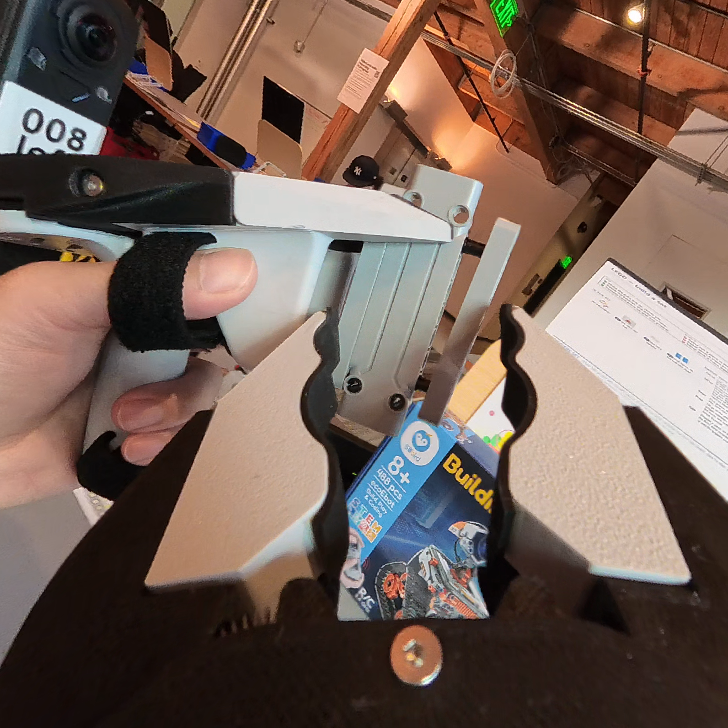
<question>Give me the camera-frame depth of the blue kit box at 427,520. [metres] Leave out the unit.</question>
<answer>0.460</answer>
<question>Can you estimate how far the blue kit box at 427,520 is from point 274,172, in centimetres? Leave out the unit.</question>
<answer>261.1</answer>
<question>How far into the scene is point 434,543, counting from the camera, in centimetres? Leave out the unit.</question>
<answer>45.6</answer>
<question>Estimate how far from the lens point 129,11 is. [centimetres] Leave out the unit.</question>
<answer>18.3</answer>
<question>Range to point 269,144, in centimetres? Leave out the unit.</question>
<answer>256.5</answer>
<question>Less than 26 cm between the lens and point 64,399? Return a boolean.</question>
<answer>true</answer>
